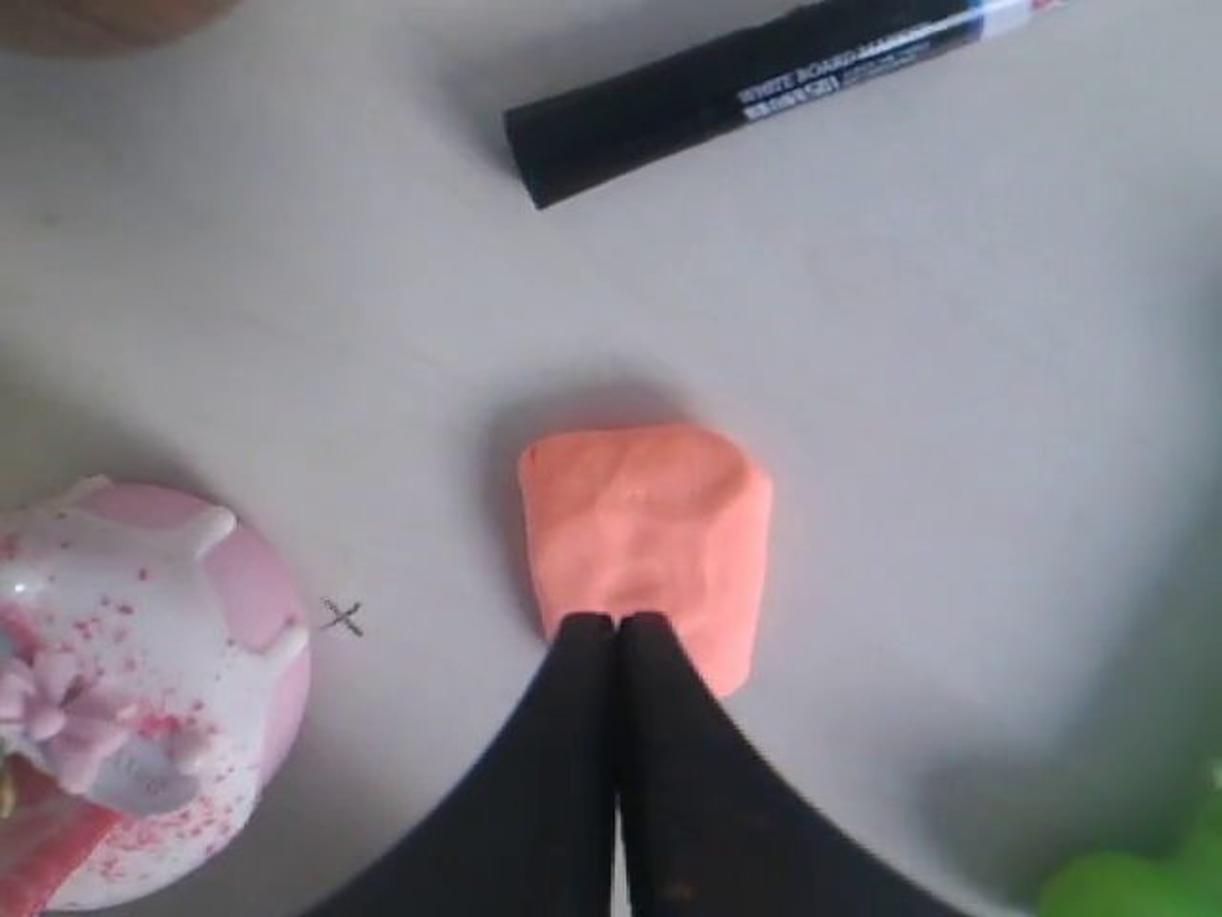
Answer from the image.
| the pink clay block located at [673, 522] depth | 16.2 cm |
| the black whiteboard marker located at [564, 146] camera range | 15.3 cm |
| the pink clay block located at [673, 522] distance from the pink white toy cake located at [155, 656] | 8.4 cm |
